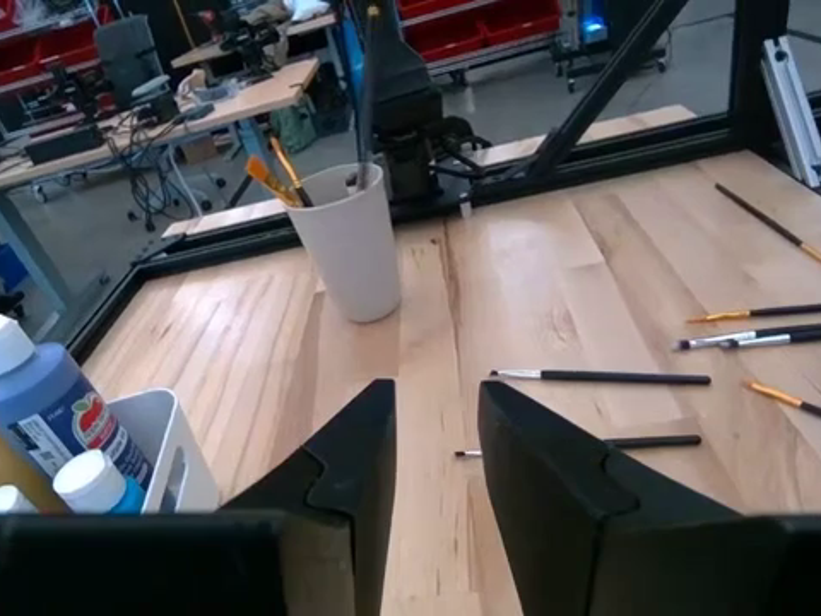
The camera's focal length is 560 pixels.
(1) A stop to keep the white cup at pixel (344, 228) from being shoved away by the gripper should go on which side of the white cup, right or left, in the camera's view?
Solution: left
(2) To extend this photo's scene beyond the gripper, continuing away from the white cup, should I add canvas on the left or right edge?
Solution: right
